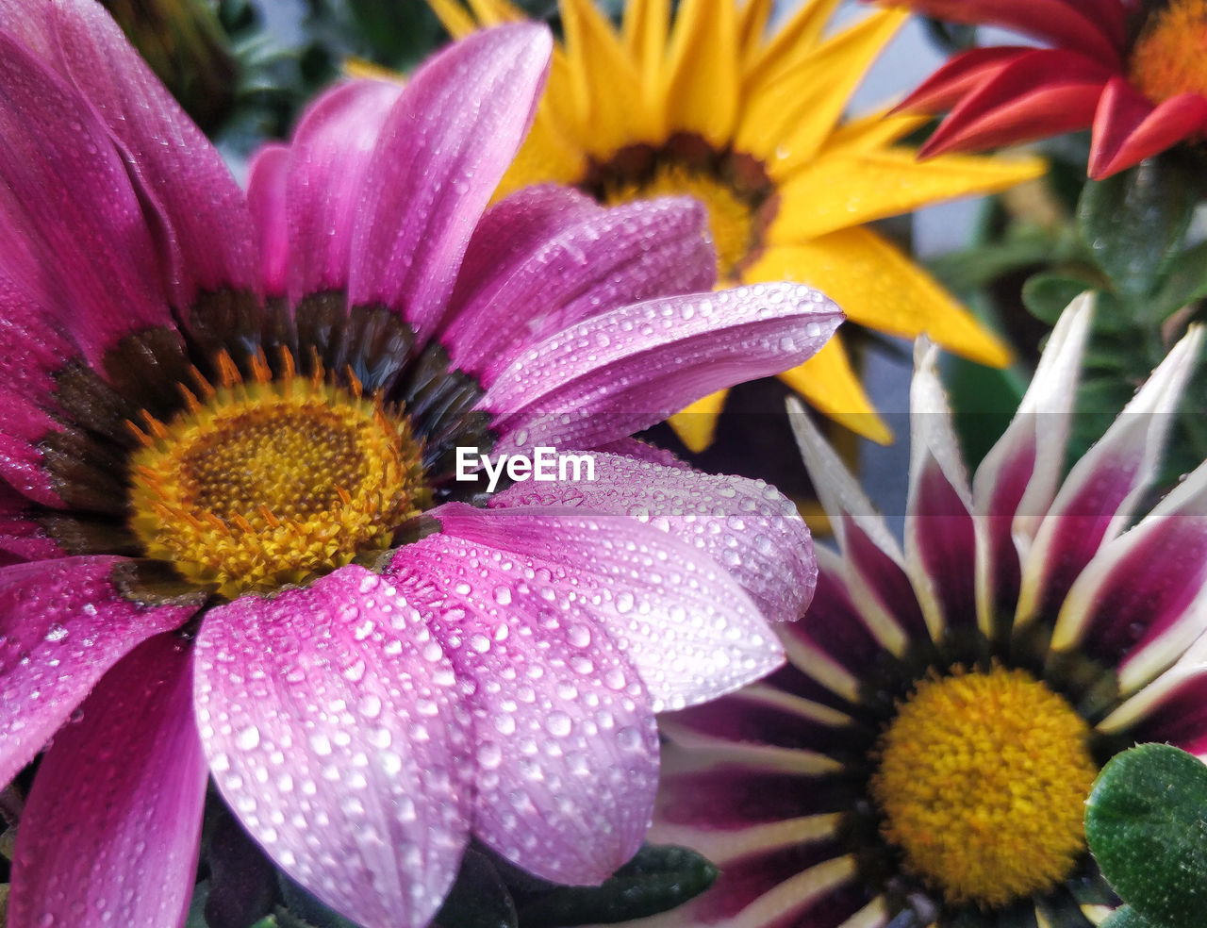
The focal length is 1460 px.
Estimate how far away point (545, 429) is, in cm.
11.4
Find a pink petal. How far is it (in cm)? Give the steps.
Location: (654, 361)
Opposite edges: (486, 406), (833, 306)
Apparent size = √((833 - 486)² + (406 - 306)²) = 361 px
Actual size ≈ 2.8 cm
Distance = focal length · actual size / apparent size = 1460 · 2.8 / 361 = 11.3 cm
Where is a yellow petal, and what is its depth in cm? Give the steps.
Location: (884, 187)
Opposite edges: (780, 209), (1041, 160)
Apparent size = √((1041 - 780)² + (209 - 160)²) = 266 px
Actual size ≈ 2.6 cm
Distance = focal length · actual size / apparent size = 1460 · 2.6 / 266 = 14.3 cm
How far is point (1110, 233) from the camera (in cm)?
13.6
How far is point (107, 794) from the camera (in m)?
0.098
